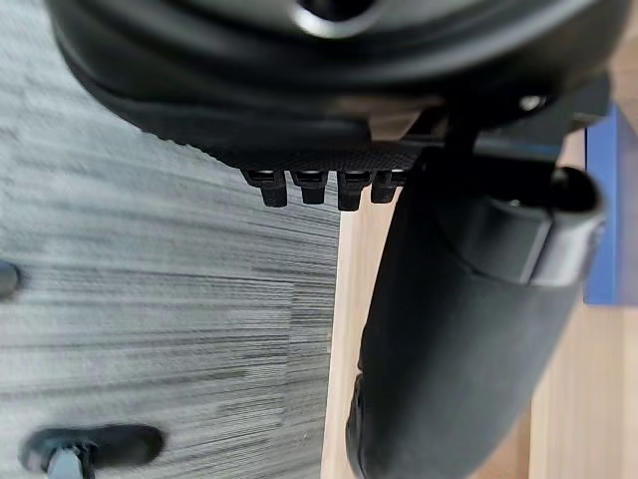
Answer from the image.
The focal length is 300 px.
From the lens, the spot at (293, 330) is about 687 millimeters away.
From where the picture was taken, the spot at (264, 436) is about 641 millimeters away.
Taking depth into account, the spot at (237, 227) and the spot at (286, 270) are 145 millimeters apart.
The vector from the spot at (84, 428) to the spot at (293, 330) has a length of 388 millimeters.
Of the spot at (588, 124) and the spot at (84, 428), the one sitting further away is the spot at (84, 428).
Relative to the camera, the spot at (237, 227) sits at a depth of 620 millimeters.
